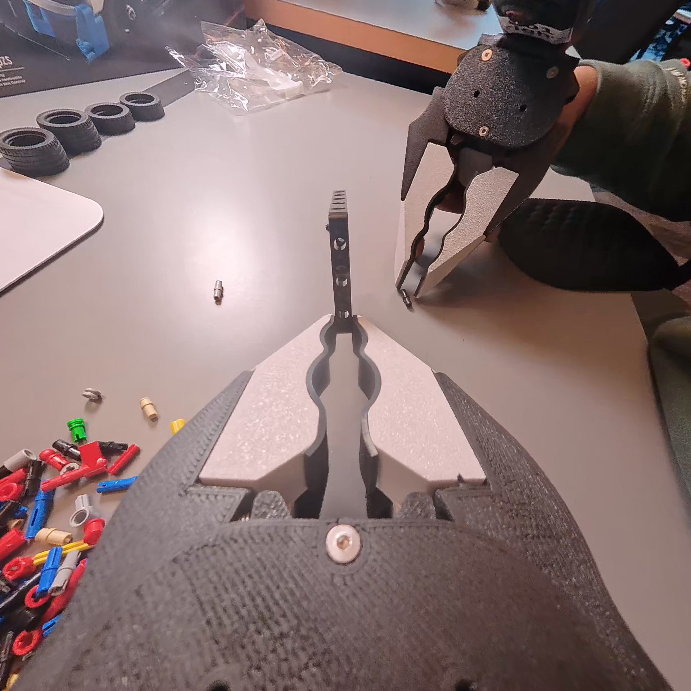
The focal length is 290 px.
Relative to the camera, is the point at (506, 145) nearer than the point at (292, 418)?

No

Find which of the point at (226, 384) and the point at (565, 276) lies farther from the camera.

The point at (565, 276)

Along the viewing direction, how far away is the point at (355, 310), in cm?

22.8 centimetres

